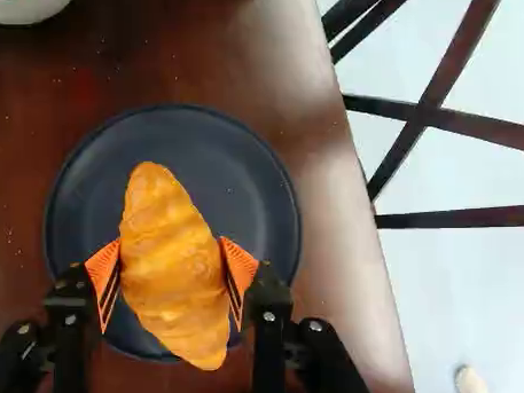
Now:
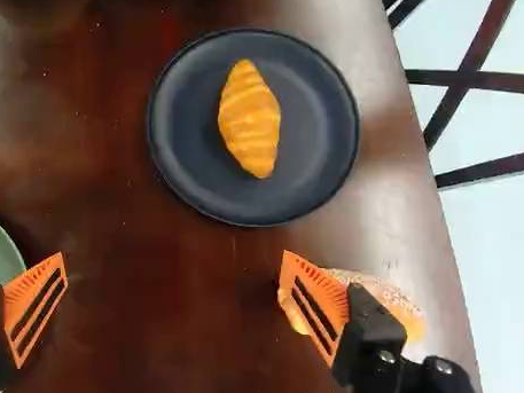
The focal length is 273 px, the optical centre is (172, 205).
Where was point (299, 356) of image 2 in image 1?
out of view
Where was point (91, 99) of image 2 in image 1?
out of view
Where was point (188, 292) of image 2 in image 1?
out of view
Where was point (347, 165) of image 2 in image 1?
[289, 272]
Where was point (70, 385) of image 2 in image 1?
out of view
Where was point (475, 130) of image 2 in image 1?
hidden
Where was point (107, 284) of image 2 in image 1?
out of view
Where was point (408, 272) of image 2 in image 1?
hidden
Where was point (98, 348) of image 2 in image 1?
out of view
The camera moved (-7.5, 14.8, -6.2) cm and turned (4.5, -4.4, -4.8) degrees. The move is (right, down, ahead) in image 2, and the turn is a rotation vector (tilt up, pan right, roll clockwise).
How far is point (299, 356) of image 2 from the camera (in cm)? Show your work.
In image 1: out of view, so can't triangulate
Depth by eye ≈ 30.2 cm
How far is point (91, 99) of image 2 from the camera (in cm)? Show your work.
In image 1: out of view, so can't triangulate
Depth by eye ≈ 35.4 cm
